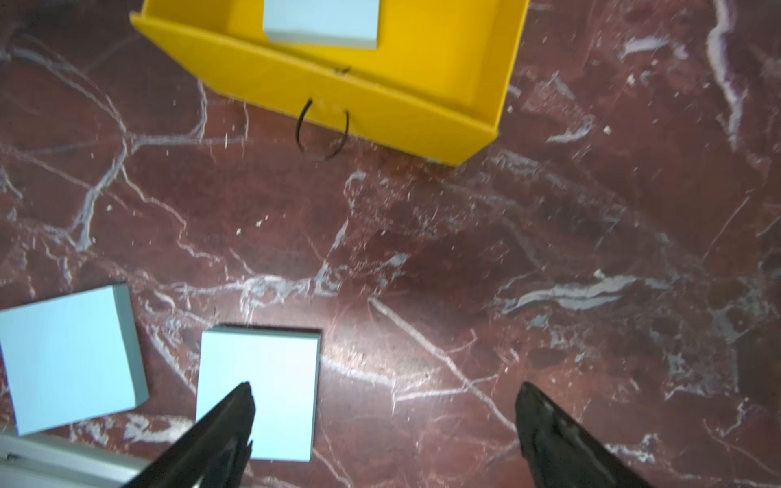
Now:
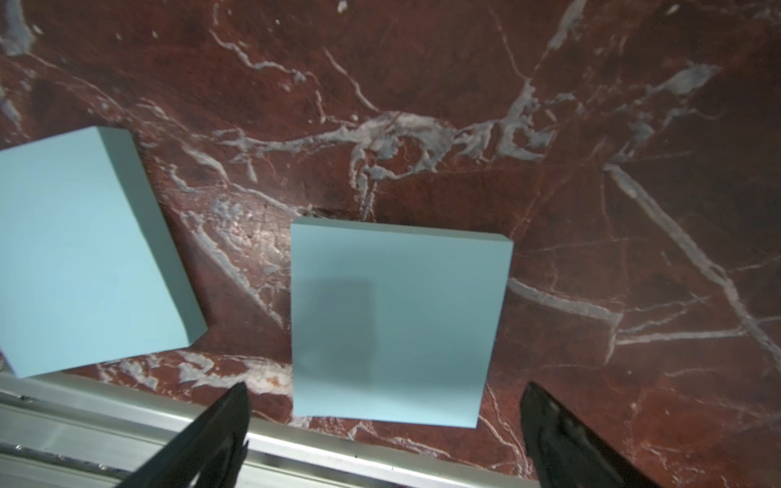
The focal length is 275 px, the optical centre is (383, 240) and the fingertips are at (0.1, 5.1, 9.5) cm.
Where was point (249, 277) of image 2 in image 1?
[179, 362]
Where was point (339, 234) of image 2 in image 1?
[232, 337]
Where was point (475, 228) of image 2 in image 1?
[306, 331]
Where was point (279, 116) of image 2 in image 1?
[205, 277]
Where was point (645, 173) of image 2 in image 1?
[389, 301]
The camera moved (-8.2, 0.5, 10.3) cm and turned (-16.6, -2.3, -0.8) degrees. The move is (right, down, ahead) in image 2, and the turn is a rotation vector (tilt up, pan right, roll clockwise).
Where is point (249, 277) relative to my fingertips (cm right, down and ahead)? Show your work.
Same point in image 1: (179, 362)
Lens distortion: small, but non-square pixels can throw off triangulation
Estimated depth ≈ 11.1 cm
Right of the camera = (x − centre x) × depth ÷ focal length = (249 − 383) × 11.1 ÷ 275 = -5.4 cm
Down from the camera = (y − centre y) × depth ÷ focal length = (277 − 240) × 11.1 ÷ 275 = 1.5 cm
Offset = (right, down, depth) − fingertips = (-5.4, 1.5, 11.1) − (0.1, 5.1, 9.5) = (-5.5, -3.6, 1.6) cm
Would the fingertips close on that exact spot? no
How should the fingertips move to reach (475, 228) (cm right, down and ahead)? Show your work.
Same point in image 1: (306, 331)
Lens distortion: small
With the camera's turn undone = (306, 331) rotated by (16.6, 2.3, 0.8) degrees = (321, 247)
Disparity in x = 321 − 475 = -154 px
Pixels from centre = 321 − 383 = -62 px
Depth = (focal length × move right − pixels from centre × move ahead) ÷ disparity = (275 × (-8.2) − (-62) × 10.3) ÷ (-154) = (-2255 − (-638.6)) ÷ (-154) = -1616.4 ÷ (-154) = 10.5 cm
Right of the camera = (x − centre x) × depth ÷ focal length = (475 − 383) × 10.5 ÷ 275 = 3.5 cm
Down from the camera = (y − centre y) × depth ÷ focal length = (228 − 240) × 10.5 ÷ 275 = -0.5 cm
Offset = (right, down, depth) − fingertips = (3.5, -0.5, 10.5) − (0.1, 5.1, 9.5) = (3.4, -5.6, 1.0) cm
Would the fingertips close on that exact spot? no
